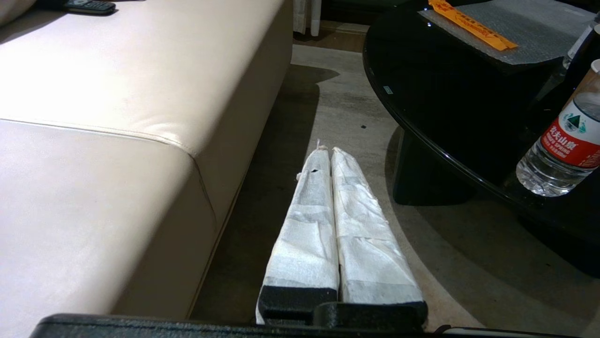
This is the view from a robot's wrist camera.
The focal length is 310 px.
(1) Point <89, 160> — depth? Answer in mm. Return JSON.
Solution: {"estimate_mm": 420}
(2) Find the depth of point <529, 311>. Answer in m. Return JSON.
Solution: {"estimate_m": 0.716}
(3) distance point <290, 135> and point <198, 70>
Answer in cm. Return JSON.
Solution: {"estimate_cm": 55.0}
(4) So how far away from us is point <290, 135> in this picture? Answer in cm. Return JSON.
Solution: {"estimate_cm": 110.0}
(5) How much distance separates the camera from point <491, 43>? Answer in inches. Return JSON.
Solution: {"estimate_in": 26.5}
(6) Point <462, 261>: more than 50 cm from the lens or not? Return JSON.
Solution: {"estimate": true}
